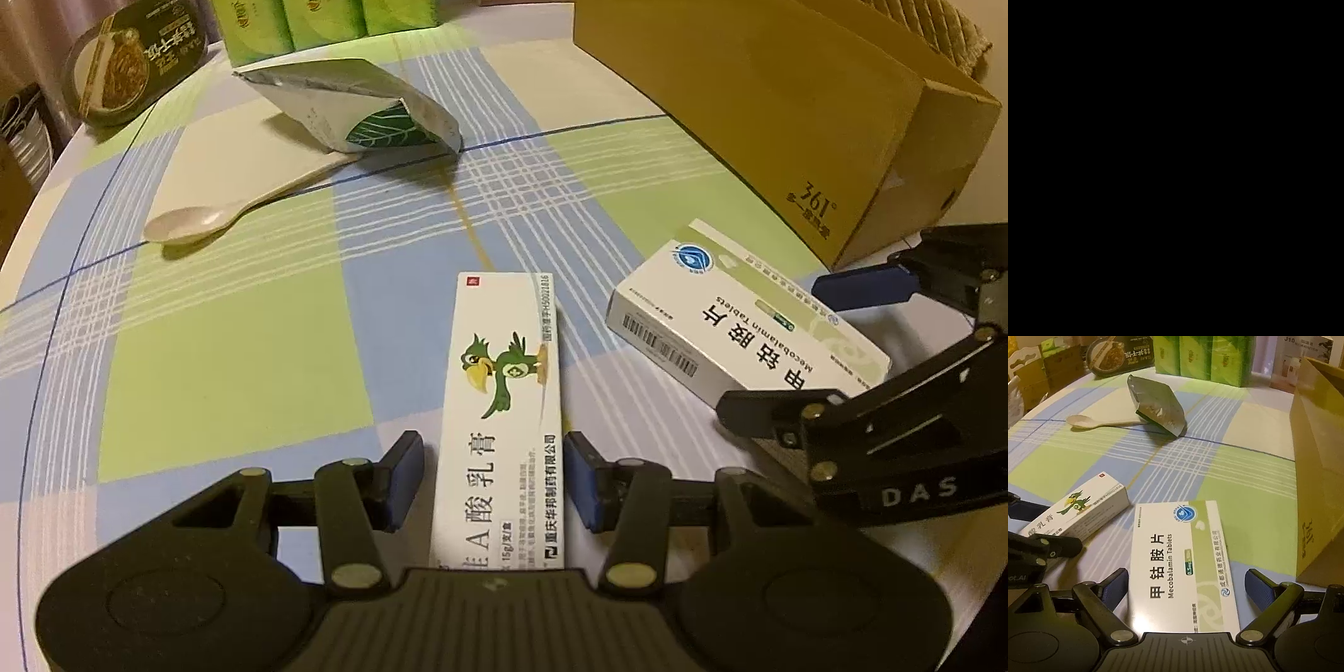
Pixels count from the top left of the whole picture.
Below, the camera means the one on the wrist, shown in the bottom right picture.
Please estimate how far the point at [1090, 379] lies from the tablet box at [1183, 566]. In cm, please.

64.5 cm

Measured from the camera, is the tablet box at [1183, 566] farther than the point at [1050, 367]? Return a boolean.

false

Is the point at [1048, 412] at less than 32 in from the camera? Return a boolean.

true

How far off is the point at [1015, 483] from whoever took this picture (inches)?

10.4 in

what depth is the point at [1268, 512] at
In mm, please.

213 mm

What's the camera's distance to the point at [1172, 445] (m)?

0.296 m

